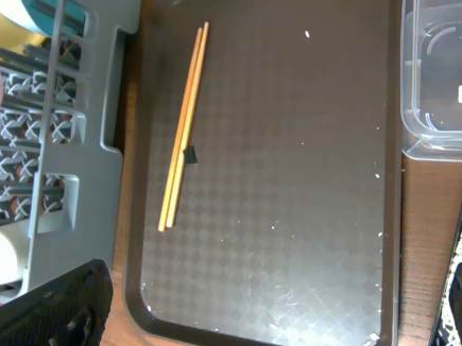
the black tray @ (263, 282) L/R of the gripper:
Left
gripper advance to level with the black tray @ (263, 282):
7.7 inches
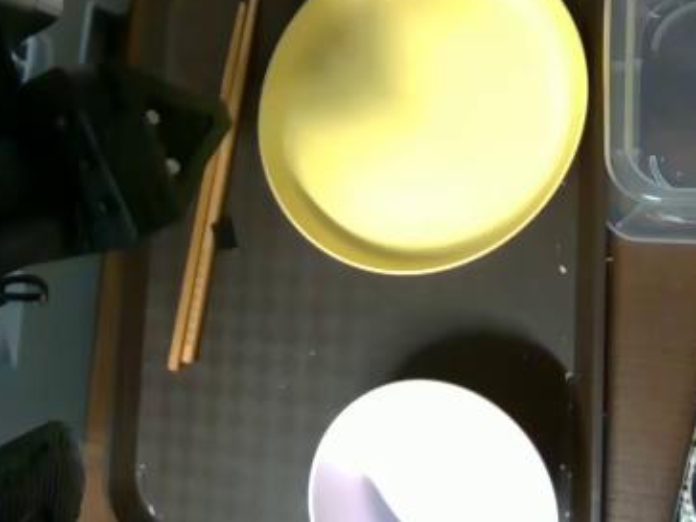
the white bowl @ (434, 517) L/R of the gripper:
Right
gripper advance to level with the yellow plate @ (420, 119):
11.0 inches
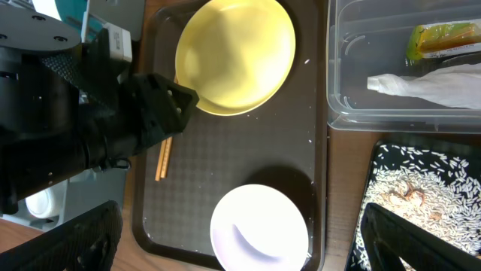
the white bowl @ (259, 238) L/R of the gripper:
Right
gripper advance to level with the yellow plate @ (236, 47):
12.4 inches
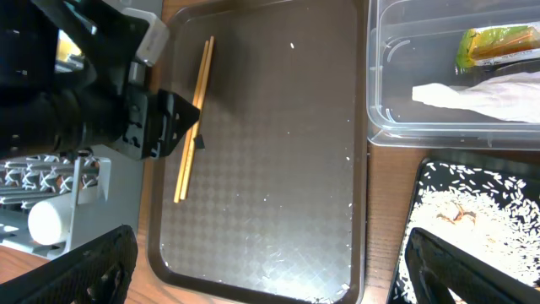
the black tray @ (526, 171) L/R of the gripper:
Right
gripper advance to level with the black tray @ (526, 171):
6.2 inches
